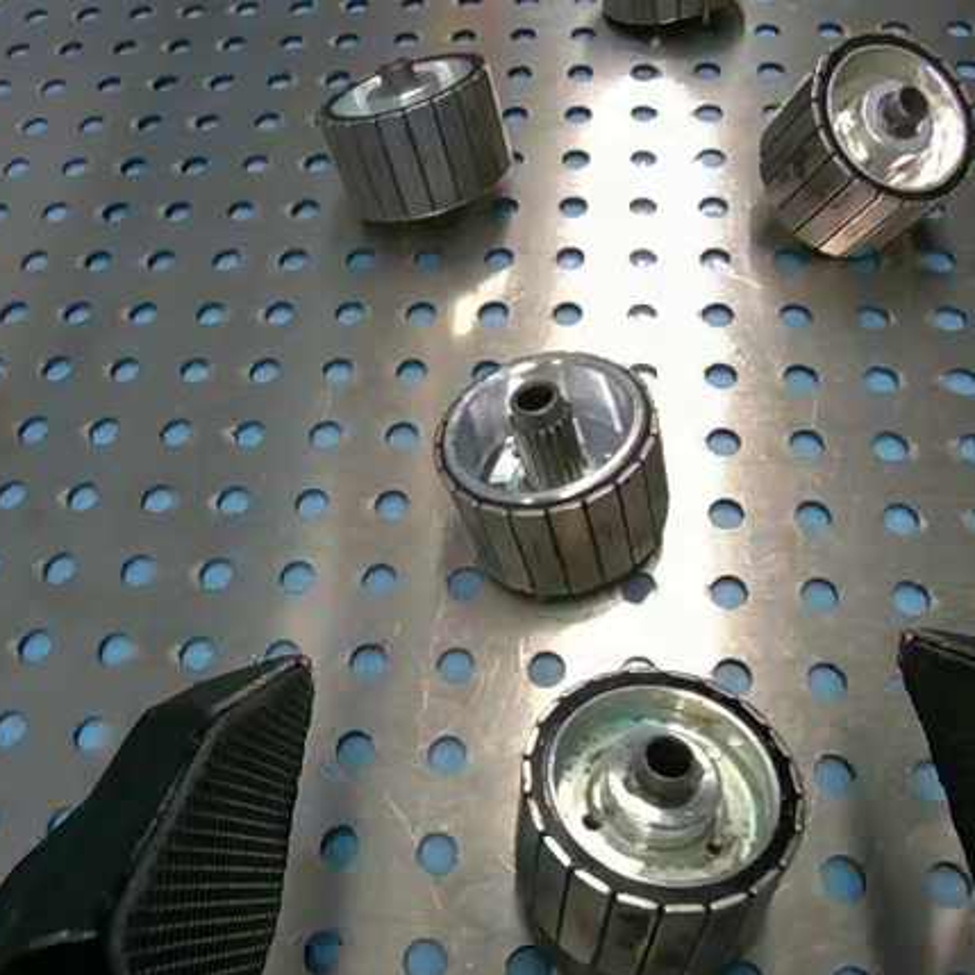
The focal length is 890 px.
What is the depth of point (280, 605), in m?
0.152
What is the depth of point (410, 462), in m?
0.162
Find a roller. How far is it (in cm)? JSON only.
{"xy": [657, 830], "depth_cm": 10.7}
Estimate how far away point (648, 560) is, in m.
0.151
